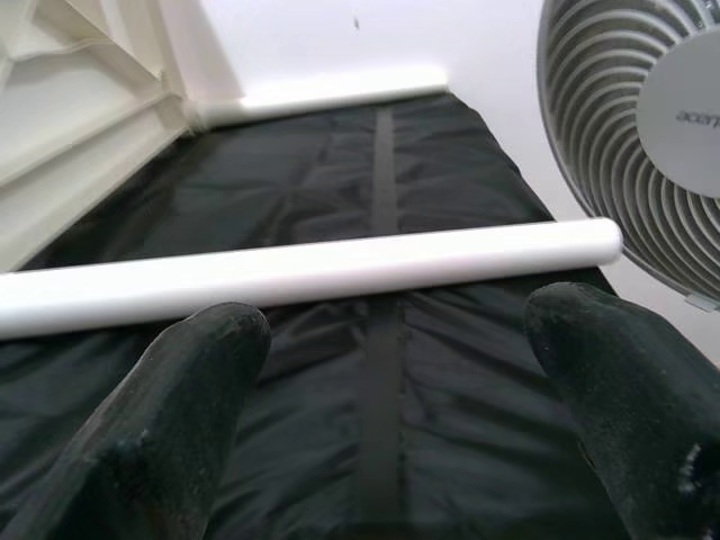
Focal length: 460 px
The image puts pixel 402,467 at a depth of 16.2 centimetres.
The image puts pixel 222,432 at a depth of 7.9 centimetres.
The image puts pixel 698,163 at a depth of 22.8 centimetres.
